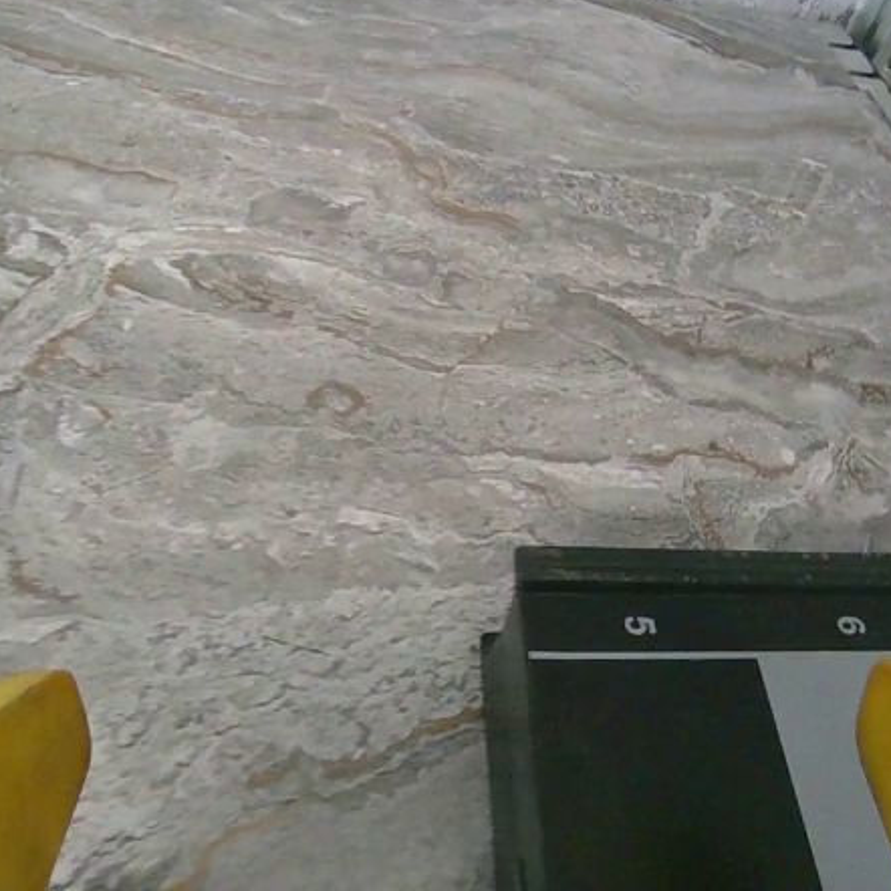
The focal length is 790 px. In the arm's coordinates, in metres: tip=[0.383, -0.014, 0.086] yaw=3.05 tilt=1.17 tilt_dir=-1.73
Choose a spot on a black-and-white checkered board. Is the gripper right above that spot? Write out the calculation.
Black-and-white checkered board: pixel (686, 771)
Spot straight below the gripper: (421, 841)
Offset right in the image ≈ 0.037 m
Offset up in the image ≈ 0.002 m
Image right, in the arm's axes = (cos(yaw), sin(yaw)) = (cos(3.05), sin(3.05)) = (-0.996, 0.091)
Image up, in the arm's axes = (-sin(yaw), cos(yaw)) = (-0.091, -0.996)
Move = offset right · image right + offset up · image up = 0.037 · (-0.996, 0.091) + 0.002 · (-0.091, -0.996) = (-0.037, 0.001) m
Target = tip + move = (0.383, -0.014) + (-0.037, 0.001) = (0.346, -0.013) m
Length of the move = √((-0.037)² + 0.001²) = 0.037 m
Lined up (within 0.02 m)? 0.037 ≥ 0.02, so no
